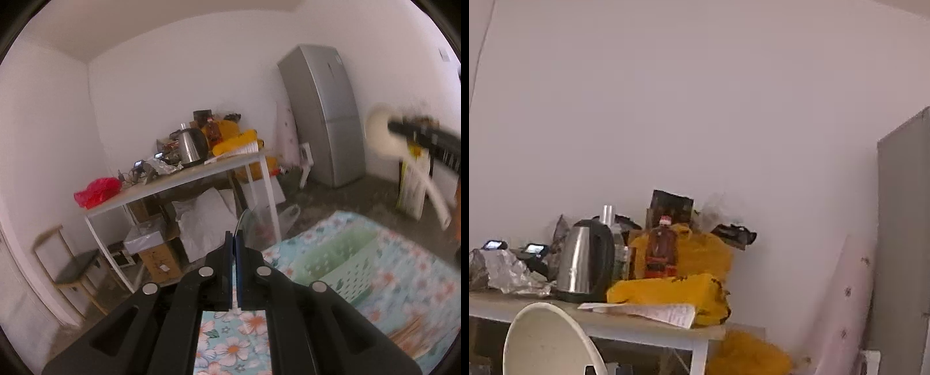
The steel kettle at [584, 264] — depth in m?
approx. 0.97 metres
The white table at [499, 310] — depth in m?
approx. 0.78 metres
Pixel [558, 143] — depth in m?
approx. 2.24 metres
Pixel [767, 9] — depth in m?
approx. 2.40 metres
Pixel [756, 61] — depth in m?
approx. 2.30 metres
Pixel [481, 272] — depth in m?
approx. 0.84 metres
